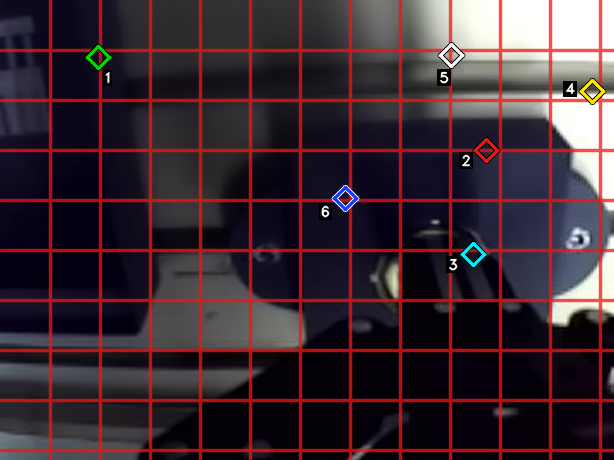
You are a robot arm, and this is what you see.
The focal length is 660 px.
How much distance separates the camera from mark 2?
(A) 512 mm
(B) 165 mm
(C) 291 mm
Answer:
B
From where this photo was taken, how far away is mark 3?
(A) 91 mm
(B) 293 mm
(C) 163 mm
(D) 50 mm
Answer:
C
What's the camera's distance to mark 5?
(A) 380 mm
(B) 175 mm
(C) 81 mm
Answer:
B
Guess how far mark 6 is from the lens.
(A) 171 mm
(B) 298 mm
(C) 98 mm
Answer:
A
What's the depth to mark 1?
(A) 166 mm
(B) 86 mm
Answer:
A
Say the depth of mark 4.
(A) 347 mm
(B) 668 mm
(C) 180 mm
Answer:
C
